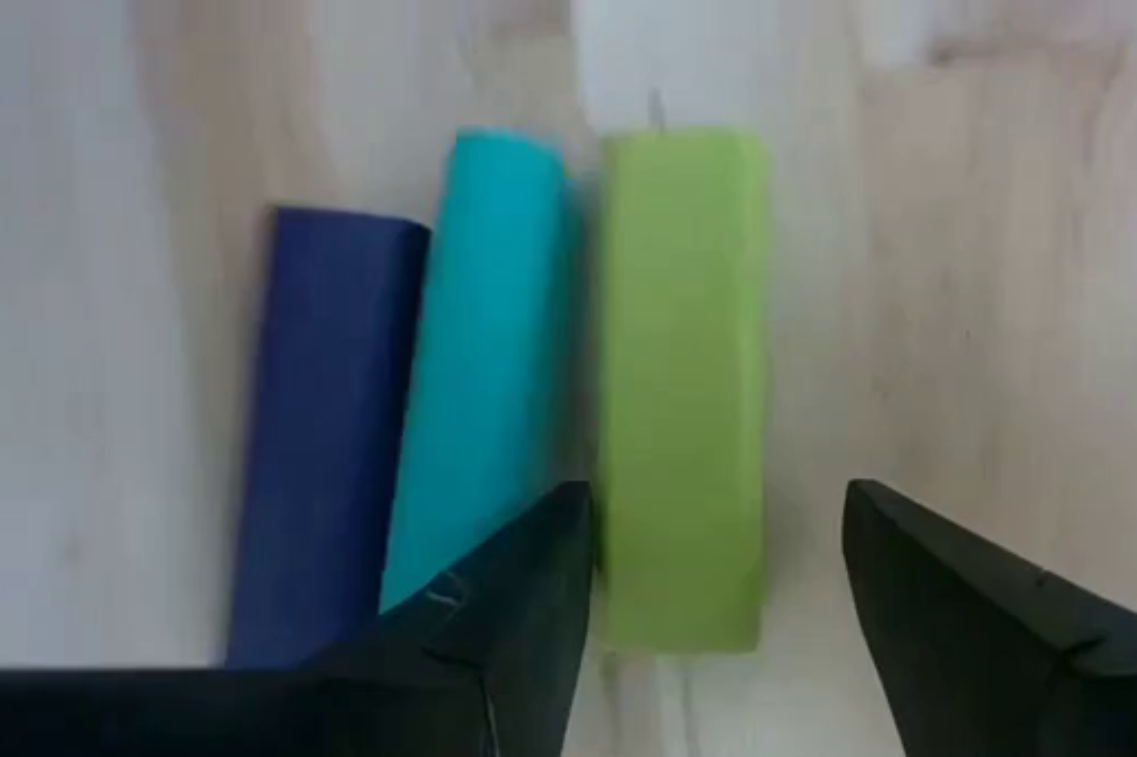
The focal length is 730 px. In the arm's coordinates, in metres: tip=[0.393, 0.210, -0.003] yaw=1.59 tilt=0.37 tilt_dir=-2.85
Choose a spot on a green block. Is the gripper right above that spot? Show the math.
Green block: at (686, 177)
Going straight down, the gripper lands at: (736, 520)
Offset right in the picture: about -0.006 m
Offset up in the picture: about 0.048 m
Picture right, in the arm's axes = (cos(yaw), sin(yaw)) = (cos(1.59), sin(1.59)) = (-0.019, 1.000)
Picture up, in the arm's axes = (-sin(yaw), cos(yaw)) = (-1.000, -0.019)
Move = offset right * picture right + offset up * picture up = -0.006 * (-0.019, 1.000) + 0.048 * (-1.000, -0.019) = (-0.048, -0.007) m
Target = tip + move = (0.393, 0.210) + (-0.048, -0.007) = (0.345, 0.203) m
Distance to move = sqrt((-0.048)^2 + (-0.007)^2) = 0.049 m
Lined up (within 0.02 m)? 0.049 >= 0.02, so no
